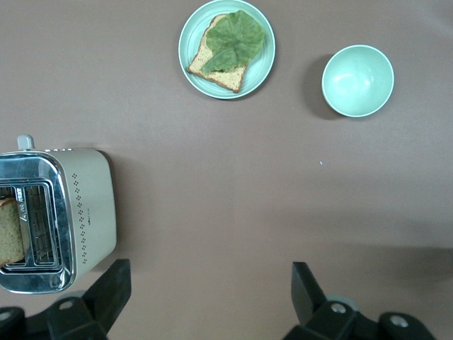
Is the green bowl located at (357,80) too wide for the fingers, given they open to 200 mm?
no
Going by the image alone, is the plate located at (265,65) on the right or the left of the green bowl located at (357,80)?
left
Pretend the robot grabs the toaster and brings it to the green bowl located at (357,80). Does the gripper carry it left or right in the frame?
right
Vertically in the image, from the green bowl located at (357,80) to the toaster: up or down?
down
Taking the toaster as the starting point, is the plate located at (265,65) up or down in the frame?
up
